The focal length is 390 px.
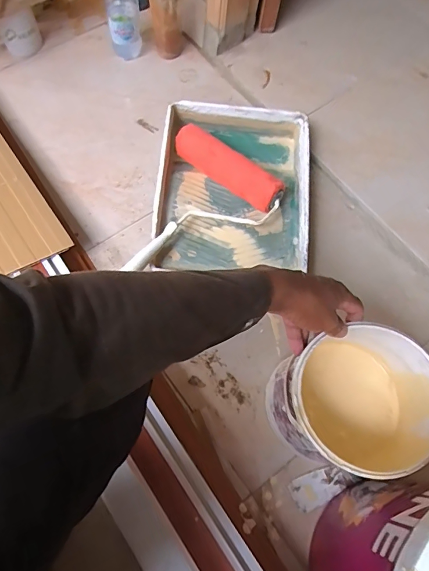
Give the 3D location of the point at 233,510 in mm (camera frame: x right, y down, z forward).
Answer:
(27, 327, 554)

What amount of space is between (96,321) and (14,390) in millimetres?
65

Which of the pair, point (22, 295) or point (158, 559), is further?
point (158, 559)

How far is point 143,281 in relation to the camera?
28.8 centimetres

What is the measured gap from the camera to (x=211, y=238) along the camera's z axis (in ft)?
2.33

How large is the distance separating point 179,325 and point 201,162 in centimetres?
51.4

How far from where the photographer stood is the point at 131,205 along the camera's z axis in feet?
2.43

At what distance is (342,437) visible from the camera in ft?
1.74

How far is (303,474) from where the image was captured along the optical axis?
58.9 centimetres

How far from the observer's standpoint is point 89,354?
0.25 metres

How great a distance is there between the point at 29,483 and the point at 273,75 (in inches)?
34.78

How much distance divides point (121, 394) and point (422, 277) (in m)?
0.64

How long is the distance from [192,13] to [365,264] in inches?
26.15

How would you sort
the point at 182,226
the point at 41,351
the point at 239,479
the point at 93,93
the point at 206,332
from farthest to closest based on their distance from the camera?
the point at 93,93, the point at 182,226, the point at 239,479, the point at 206,332, the point at 41,351

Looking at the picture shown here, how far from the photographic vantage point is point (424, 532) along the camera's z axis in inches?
12.62

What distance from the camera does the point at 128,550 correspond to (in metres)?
0.52

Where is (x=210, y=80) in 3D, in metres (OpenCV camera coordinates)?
(-0.010, -0.457, 0.891)

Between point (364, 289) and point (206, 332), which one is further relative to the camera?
point (364, 289)

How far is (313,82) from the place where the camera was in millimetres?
865

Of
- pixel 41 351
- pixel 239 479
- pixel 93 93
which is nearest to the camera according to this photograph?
pixel 41 351

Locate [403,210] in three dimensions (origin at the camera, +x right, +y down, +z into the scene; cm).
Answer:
(36.7, -14.4, 78.8)

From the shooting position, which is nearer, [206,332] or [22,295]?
[22,295]

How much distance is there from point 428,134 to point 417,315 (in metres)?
0.39
